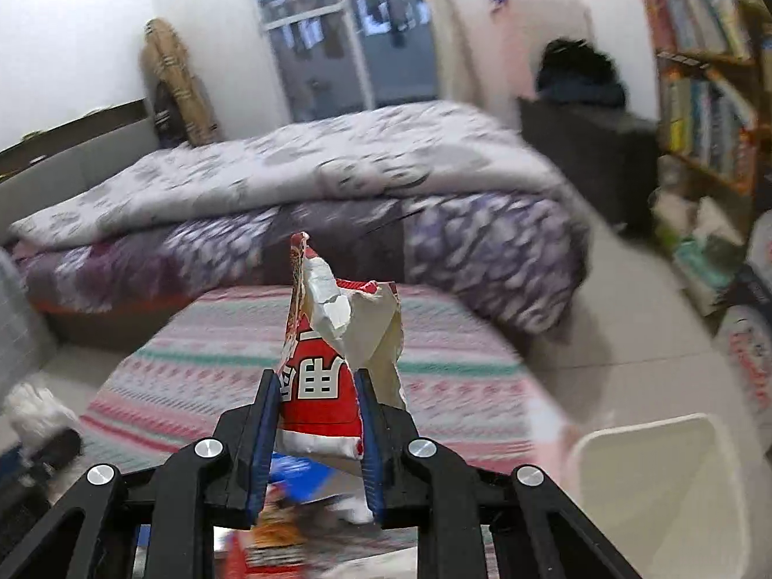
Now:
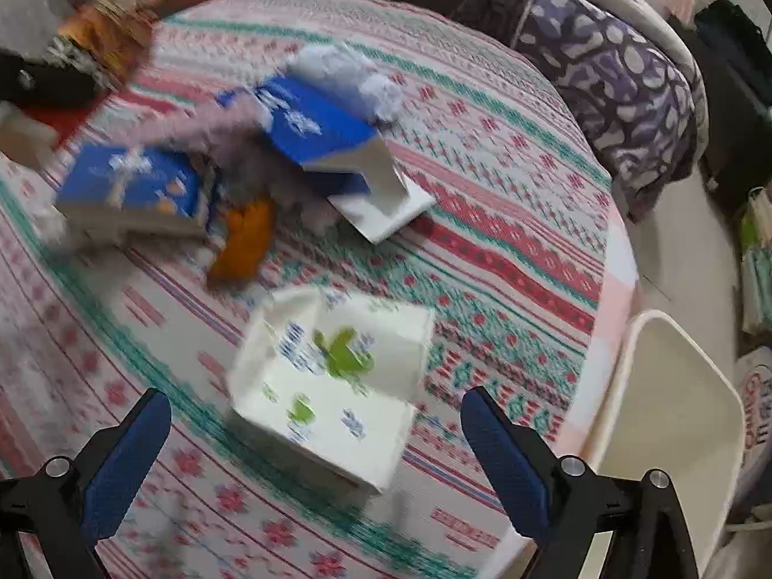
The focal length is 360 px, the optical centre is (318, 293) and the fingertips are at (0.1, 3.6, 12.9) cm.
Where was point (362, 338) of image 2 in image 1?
out of view
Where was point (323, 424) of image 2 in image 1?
out of view
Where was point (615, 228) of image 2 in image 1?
[533, 401]
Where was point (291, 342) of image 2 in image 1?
out of view
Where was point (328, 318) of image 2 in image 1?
[361, 576]
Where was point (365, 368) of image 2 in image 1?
out of view
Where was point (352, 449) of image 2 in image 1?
out of view
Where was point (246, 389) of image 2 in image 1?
out of view
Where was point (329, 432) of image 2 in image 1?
out of view
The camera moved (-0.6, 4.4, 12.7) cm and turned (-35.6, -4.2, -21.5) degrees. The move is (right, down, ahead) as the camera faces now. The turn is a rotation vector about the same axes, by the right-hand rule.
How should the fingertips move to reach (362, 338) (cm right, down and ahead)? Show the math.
Match in image 1: out of view, so can't triangulate
Estimated depth ~ 15.2 cm
Right of the camera = (x - centre x) * depth / focal length = (362 - 318) * 15.2 / 360 = 1.9 cm
Down from the camera = (y - centre y) * depth / focal length = (338 - 293) * 15.2 / 360 = 1.9 cm
From the fingertips = (right, down, depth) - fingertips = (1.9, 1.9, 15.2) - (0.1, 3.6, 12.9) = (1.8, -1.7, 2.3) cm
Between the fingers? no
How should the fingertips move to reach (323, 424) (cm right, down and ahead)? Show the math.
Match in image 1: out of view, so can't triangulate
Estimated depth ~ 13.5 cm
Right of the camera ~ 0.2 cm
Down from the camera ~ 5.2 cm
From the fingertips = (right, down, depth) - fingertips = (0.2, 5.2, 13.5) - (0.1, 3.6, 12.9) = (0.1, 1.6, 0.6) cm
Between the fingers? maybe
